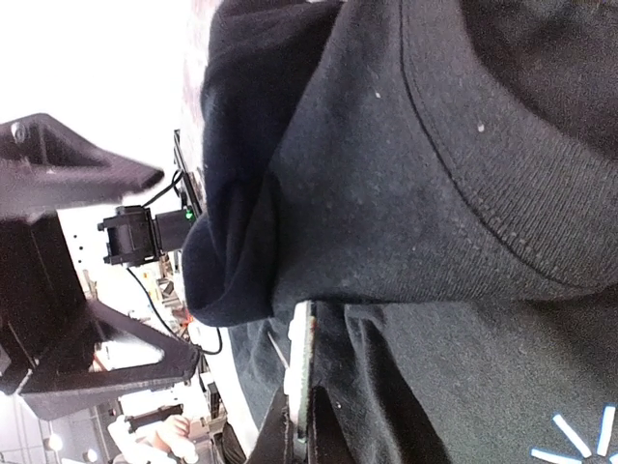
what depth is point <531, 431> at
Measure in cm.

8 centimetres

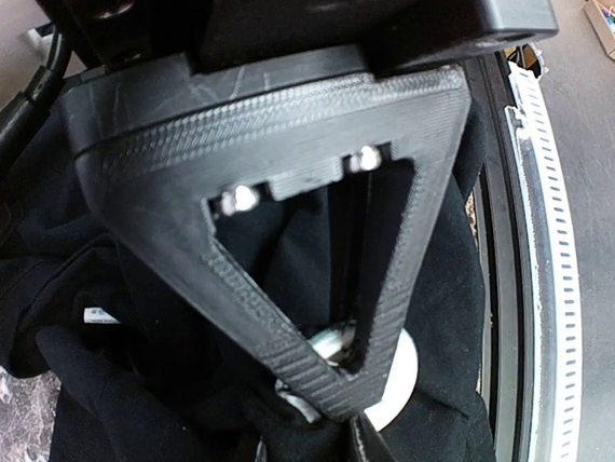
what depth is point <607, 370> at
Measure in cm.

27 centimetres

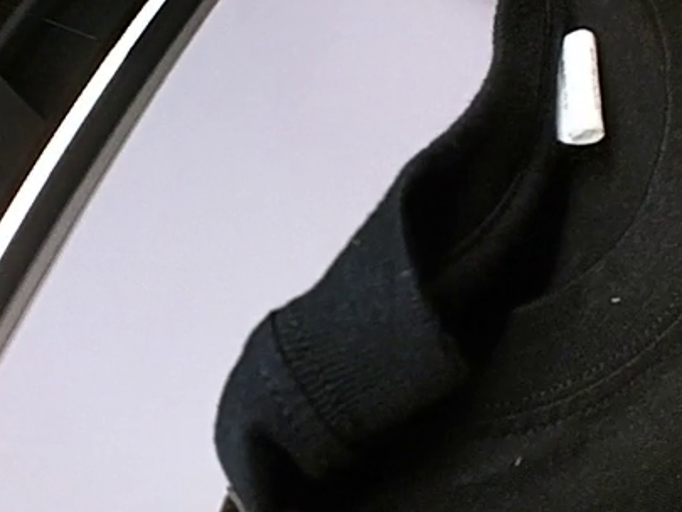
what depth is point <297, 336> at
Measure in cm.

10 centimetres

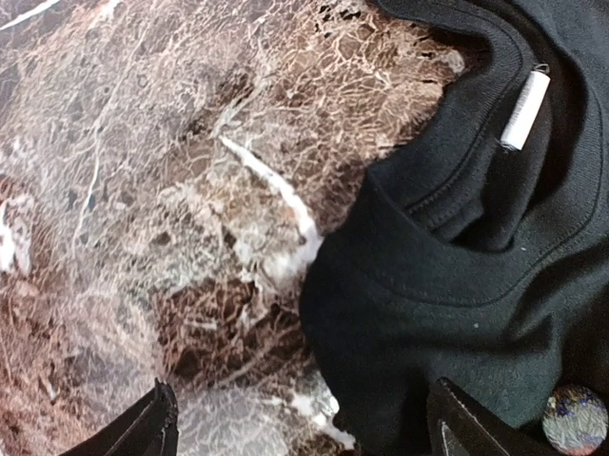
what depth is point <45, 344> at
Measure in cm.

10 centimetres

